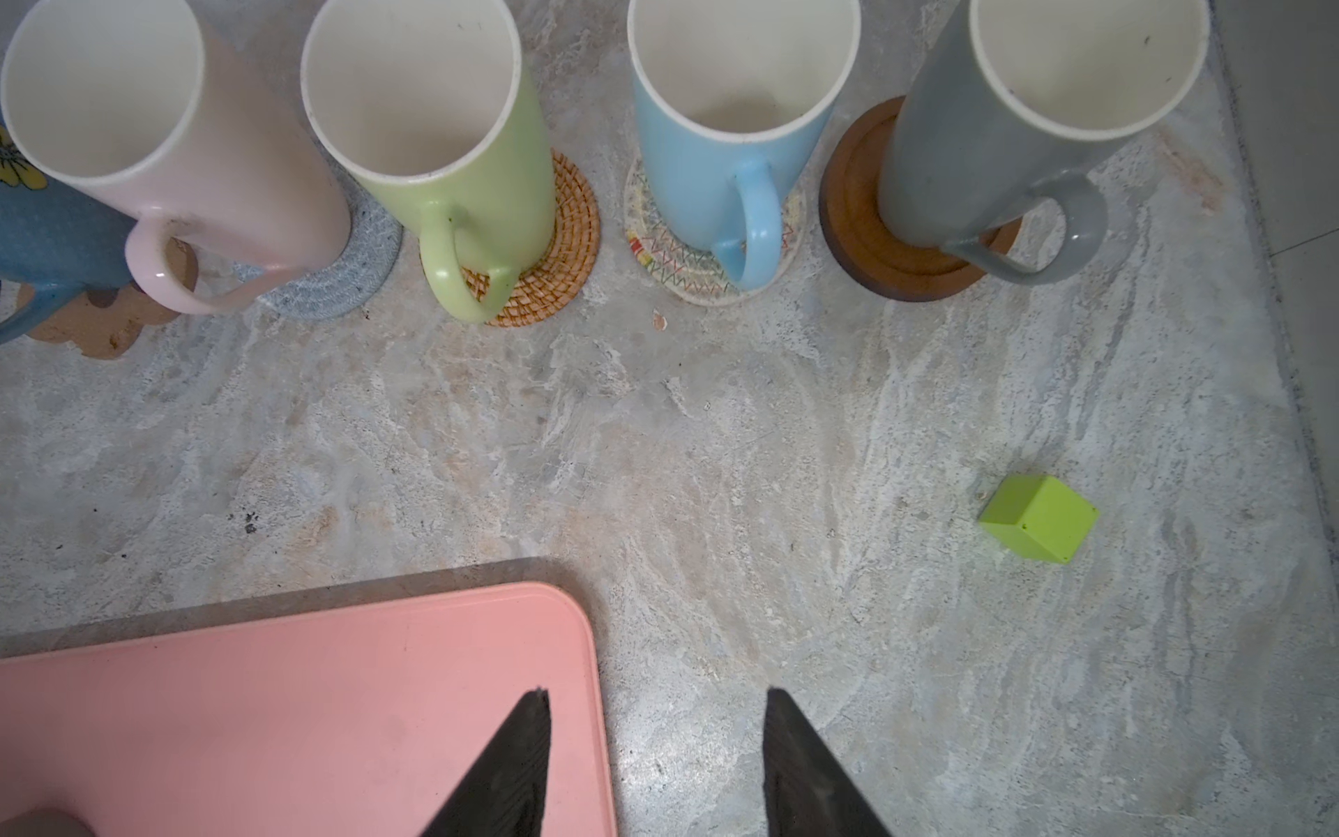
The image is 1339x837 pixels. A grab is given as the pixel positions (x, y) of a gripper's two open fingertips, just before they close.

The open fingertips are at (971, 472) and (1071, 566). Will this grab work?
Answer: Yes

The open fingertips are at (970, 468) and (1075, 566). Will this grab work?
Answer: Yes

